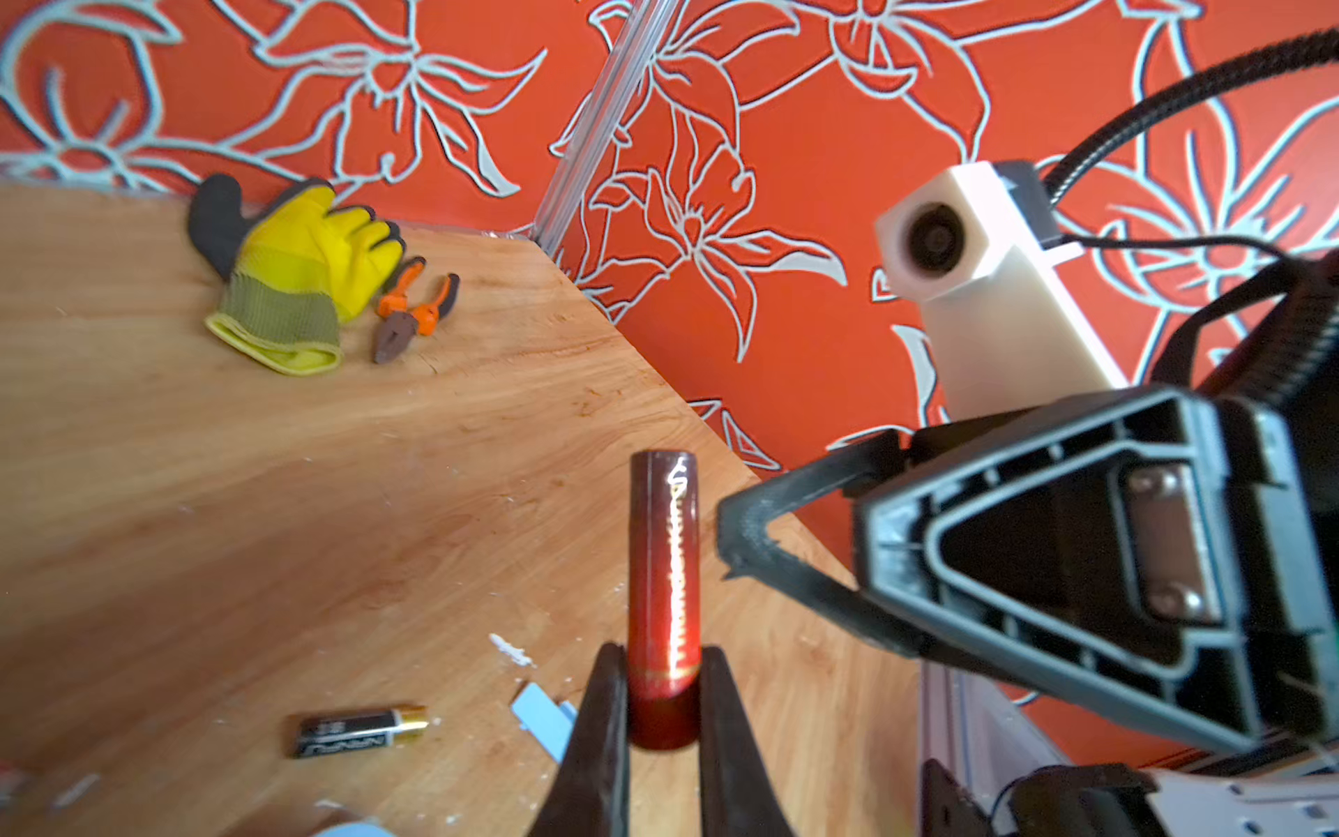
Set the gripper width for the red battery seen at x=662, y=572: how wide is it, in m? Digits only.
0.013
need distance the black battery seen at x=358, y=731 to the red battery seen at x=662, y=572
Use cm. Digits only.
20.9
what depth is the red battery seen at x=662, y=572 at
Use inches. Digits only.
3.3
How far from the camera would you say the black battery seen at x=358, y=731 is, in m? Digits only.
0.203
